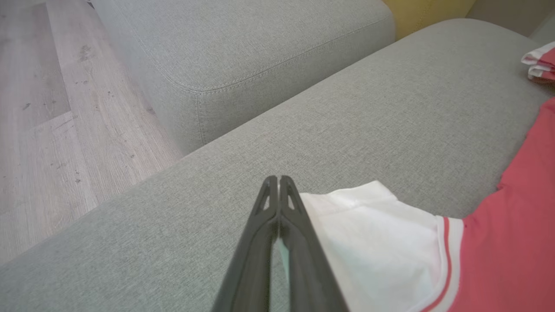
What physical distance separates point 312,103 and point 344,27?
256 mm

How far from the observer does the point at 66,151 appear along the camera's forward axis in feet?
2.12

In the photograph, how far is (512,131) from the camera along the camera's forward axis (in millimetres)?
213

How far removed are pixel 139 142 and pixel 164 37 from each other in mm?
422

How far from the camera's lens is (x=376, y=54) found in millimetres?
336

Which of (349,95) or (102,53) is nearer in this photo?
(349,95)

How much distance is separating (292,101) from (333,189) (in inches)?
5.49

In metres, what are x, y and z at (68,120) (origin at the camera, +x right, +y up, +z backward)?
(-0.729, 0.155, -0.710)

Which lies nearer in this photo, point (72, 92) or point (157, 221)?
point (157, 221)

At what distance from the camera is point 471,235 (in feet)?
0.46

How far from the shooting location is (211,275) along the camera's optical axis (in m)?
0.14

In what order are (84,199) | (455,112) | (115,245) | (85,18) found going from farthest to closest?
1. (85,18)
2. (84,199)
3. (455,112)
4. (115,245)

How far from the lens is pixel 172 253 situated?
156mm

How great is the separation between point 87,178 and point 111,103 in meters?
0.31

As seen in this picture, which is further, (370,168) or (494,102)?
(494,102)

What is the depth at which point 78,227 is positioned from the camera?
0.18m

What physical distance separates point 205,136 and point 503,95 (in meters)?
0.41

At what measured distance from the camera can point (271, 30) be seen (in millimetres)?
364

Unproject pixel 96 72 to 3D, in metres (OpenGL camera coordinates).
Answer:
(-0.756, 0.388, -0.852)

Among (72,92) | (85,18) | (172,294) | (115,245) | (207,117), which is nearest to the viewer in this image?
(172,294)

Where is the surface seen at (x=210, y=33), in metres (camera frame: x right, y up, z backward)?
(-0.112, 0.221, -0.351)

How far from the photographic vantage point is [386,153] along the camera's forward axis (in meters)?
0.20

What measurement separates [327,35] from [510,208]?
37.3 cm
